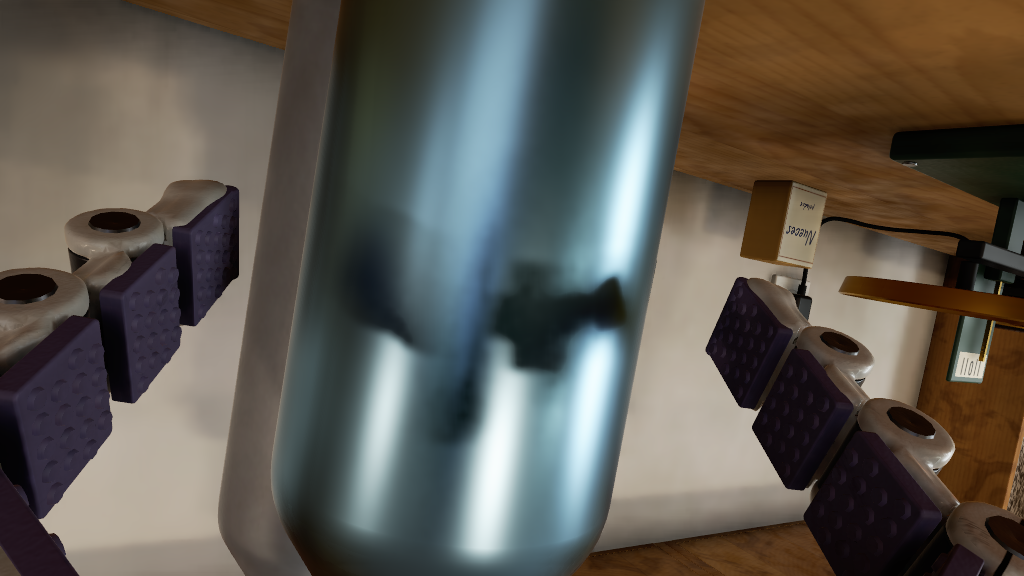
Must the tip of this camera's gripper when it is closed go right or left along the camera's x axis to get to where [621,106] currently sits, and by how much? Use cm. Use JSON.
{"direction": "right", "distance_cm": 3.0}

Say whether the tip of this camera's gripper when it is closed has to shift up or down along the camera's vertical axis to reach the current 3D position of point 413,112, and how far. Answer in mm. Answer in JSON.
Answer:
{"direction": "up", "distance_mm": 35}

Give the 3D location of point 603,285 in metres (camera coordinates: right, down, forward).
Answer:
(0.022, -0.001, 0.147)

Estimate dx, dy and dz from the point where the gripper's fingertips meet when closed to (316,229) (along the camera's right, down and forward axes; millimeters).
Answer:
(-44, -11, 6)

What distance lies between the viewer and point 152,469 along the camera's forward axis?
50.2cm

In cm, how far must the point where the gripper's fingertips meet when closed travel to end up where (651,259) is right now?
4.4

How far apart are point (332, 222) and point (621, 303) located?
0.073 meters

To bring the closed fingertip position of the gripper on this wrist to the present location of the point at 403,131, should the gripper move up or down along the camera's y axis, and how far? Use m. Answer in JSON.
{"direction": "up", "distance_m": 0.031}

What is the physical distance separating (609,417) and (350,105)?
99mm

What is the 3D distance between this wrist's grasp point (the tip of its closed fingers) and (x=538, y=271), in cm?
1.6

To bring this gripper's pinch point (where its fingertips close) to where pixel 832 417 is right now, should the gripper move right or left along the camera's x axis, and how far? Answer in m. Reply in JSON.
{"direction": "right", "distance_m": 0.062}

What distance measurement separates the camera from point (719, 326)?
15.6 cm

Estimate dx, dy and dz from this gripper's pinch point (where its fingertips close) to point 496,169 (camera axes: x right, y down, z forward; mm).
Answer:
(1, -22, -15)

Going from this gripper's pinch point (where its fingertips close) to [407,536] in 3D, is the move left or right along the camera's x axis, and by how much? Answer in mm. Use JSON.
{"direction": "left", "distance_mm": 19}

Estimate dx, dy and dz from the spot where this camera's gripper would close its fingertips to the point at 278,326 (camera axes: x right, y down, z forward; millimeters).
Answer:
(-91, 19, 107)

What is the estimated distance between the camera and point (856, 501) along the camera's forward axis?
103mm

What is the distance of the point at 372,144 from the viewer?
0.466 feet

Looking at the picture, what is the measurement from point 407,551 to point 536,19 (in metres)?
0.120

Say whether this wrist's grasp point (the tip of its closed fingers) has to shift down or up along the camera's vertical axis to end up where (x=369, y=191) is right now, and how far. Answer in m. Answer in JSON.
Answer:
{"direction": "up", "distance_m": 0.019}

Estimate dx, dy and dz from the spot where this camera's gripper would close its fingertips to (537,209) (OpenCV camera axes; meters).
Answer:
(0.010, -0.014, -0.013)
